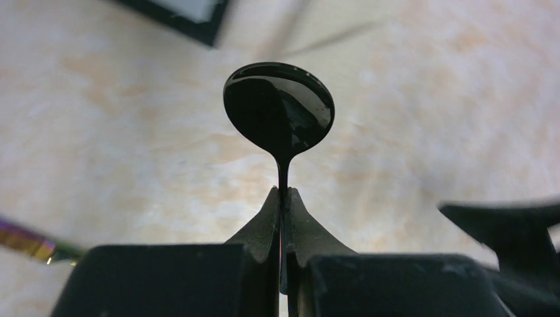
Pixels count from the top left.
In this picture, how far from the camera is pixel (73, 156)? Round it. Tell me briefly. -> It's about 22 cm away.
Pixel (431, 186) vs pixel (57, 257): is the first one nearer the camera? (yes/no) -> no
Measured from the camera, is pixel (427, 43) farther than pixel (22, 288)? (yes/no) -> yes
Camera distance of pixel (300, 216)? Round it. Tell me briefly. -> Close to 10 cm.
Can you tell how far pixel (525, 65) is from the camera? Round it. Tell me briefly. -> Roughly 40 cm from the viewpoint.
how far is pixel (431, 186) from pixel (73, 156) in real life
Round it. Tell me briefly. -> Straight line: 40 cm.
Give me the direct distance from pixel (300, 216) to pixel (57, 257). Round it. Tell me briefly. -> Roughly 24 cm in a straight line.
